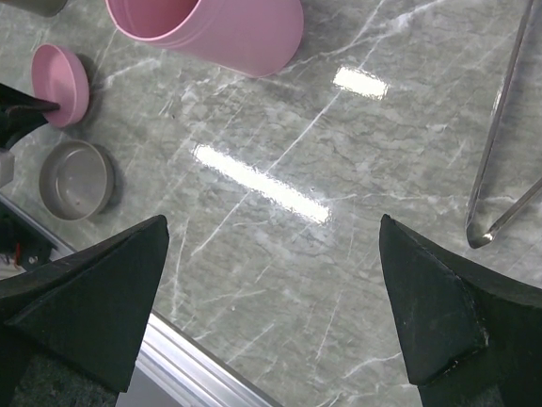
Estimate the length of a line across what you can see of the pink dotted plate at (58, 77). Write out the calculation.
Physical size ≈ 10.9 cm
Opposite edges: (54, 46), (67, 125)
Size in the image = √((67 - 54)² + (125 - 46)²) = 80 px
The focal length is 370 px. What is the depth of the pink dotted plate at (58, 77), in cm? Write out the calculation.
Distance from the camera = focal length × physical size / size in the image = 370 × 10.9 / 80 = 50.4 cm
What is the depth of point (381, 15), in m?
0.348
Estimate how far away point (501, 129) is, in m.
0.316
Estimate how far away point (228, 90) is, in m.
0.425
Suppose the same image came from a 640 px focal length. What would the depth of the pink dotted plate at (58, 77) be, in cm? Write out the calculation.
Distance from the camera = focal length × physical size / size in the image = 640 × 10.9 / 80 = 87.2 cm
